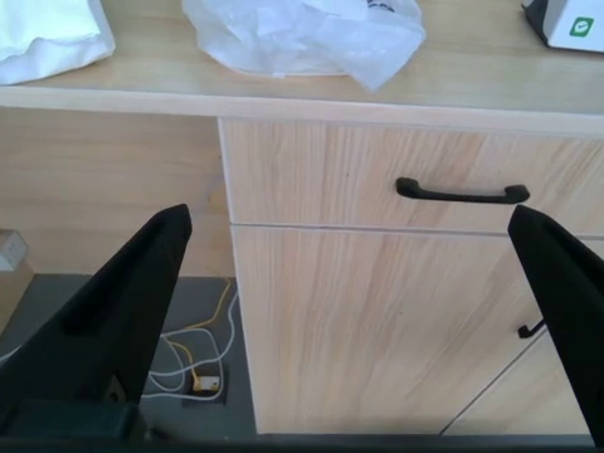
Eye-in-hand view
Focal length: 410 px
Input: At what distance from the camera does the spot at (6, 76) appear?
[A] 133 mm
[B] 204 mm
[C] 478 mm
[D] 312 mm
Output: D
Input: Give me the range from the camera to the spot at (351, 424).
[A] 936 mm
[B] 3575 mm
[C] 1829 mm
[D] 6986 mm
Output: A
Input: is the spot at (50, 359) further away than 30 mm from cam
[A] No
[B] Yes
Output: B
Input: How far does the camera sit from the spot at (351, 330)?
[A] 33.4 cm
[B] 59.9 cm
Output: B
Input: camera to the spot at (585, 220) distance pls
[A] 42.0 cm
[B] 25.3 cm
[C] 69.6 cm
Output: A
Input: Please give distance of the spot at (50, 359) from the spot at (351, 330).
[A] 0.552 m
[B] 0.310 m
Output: A
